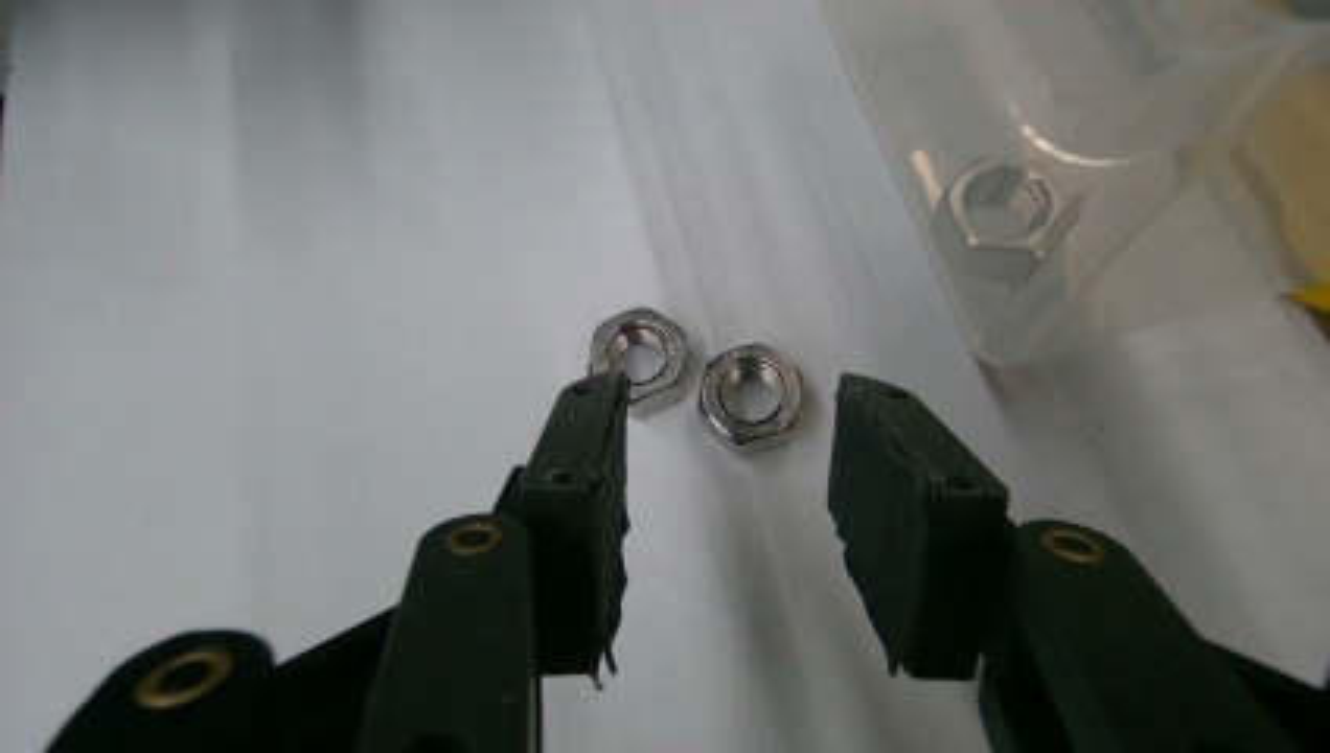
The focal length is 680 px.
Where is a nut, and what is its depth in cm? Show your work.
Location: (751, 365)
Endpoints: (713, 359), (793, 439)
Size in pixels = √((793 − 713)² + (439 − 359)²) = 113 px
True size ≈ 2.5 cm
Depth = focal length × true size / size in pixels = 680 × 2.5 / 113 = 15.0 cm
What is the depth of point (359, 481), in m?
0.16
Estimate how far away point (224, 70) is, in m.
0.21
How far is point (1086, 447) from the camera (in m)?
0.15
